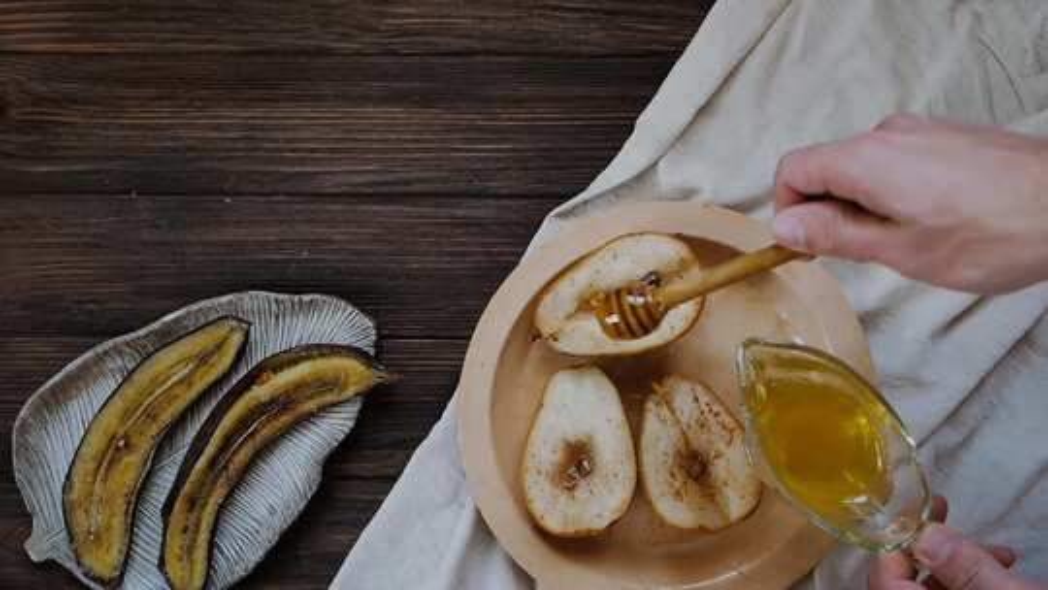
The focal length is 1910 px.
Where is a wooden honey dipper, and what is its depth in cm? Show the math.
Position in the image: (662, 297)
Endpoints: (598, 319), (808, 255)
Apparent size = √((808 − 598)² + (319 − 255)²) = 220 px
Physical size ≈ 11.4 cm
Depth = focal length × physical size ÷ apparent size = 1910 × 11.4 ÷ 220 = 99.0 cm
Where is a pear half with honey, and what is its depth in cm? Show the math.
Position in the image: (579, 457)
Endpoints: (573, 536), (585, 367)
Apparent size = √((585 − 573)² + (536 − 367)²) = 169 px
Physical size ≈ 9.0 cm
Depth = focal length × physical size ÷ apparent size = 1910 × 9.0 ÷ 169 = 101.7 cm
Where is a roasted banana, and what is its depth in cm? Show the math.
Position in the image: (136, 441)
Endpoints: (74, 554), (224, 317)
Apparent size = √((224 − 74)² + (554 − 317)²) = 280 px
Physical size ≈ 15.7 cm
Depth = focal length × physical size ÷ apparent size = 1910 × 15.7 ÷ 280 = 107.1 cm
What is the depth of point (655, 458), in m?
1.02
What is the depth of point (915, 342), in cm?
104.9
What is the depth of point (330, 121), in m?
1.12
